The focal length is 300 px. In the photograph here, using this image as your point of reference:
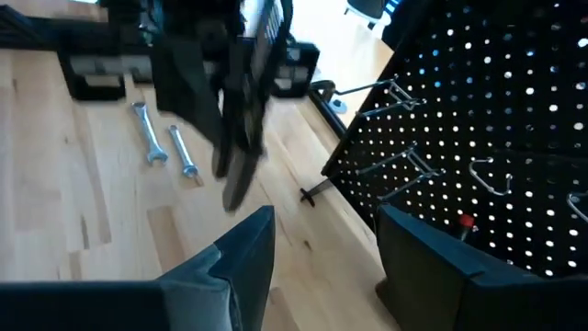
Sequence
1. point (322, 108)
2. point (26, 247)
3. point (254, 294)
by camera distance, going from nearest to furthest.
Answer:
point (254, 294), point (26, 247), point (322, 108)

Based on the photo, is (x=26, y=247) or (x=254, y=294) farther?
(x=26, y=247)

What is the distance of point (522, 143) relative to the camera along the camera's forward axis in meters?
0.305

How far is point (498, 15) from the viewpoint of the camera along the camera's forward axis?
286 mm

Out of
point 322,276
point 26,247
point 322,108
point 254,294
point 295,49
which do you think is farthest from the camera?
point 322,108

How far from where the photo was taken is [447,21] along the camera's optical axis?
0.319 meters

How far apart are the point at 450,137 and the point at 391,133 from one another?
8.0 cm

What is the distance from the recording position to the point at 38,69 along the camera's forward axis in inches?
19.09

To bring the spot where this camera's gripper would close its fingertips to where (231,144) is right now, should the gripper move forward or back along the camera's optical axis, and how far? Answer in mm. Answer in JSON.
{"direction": "forward", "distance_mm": 74}

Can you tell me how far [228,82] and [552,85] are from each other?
29.3 cm

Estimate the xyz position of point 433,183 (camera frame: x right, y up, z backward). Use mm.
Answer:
(178, -22, -394)

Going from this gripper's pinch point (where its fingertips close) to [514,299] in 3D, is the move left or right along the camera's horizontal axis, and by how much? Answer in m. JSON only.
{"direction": "right", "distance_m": 0.023}

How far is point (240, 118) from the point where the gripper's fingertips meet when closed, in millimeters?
95

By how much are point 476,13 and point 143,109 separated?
495mm

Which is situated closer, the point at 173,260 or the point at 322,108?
the point at 173,260

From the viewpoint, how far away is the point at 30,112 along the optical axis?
0.429 metres

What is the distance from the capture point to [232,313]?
0.060 m

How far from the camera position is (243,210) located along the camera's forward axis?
0.454 m

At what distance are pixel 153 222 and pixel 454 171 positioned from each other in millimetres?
392

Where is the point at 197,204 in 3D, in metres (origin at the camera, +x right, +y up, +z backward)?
(-0.149, -0.055, -0.431)

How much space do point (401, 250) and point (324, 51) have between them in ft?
3.354

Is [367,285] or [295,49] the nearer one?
[295,49]

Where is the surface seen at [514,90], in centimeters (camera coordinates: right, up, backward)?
(21.6, 7.7, -29.7)

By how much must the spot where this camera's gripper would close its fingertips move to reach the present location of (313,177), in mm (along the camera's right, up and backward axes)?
(16, -2, -443)

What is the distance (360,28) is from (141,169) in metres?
1.257

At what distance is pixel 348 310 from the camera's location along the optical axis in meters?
0.410

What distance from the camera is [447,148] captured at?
0.365 meters
